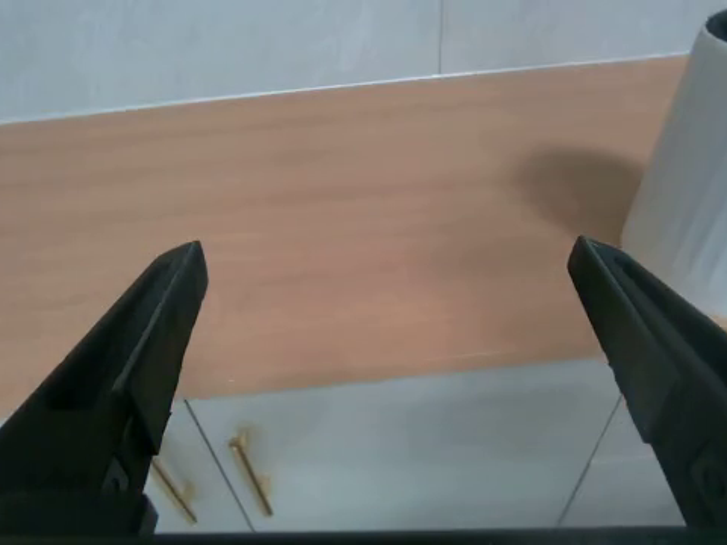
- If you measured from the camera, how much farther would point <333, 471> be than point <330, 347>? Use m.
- Point <333, 471> sits 0.104 m further back.
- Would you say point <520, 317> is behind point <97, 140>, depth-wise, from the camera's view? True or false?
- False.
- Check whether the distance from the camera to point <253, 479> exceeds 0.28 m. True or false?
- True.
